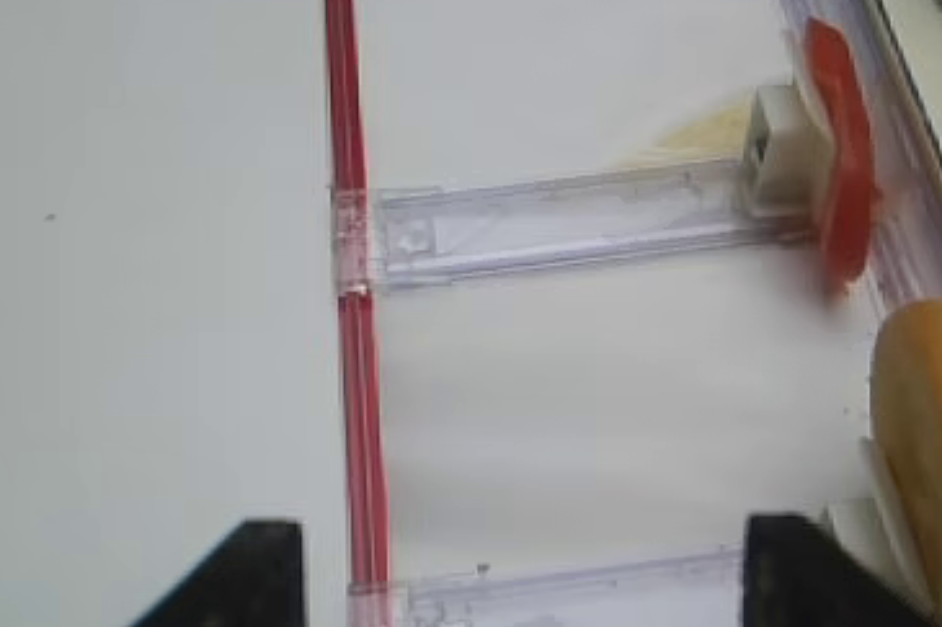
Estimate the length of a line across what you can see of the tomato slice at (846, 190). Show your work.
Real size: about 7.8 cm
Edge pixels: (836, 30), (852, 280)
Size in the image = sqrt((852 - 836)^2 + (280 - 30)^2) = 251 px
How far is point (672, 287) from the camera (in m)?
0.40
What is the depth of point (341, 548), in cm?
35.2
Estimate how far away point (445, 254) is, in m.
0.41
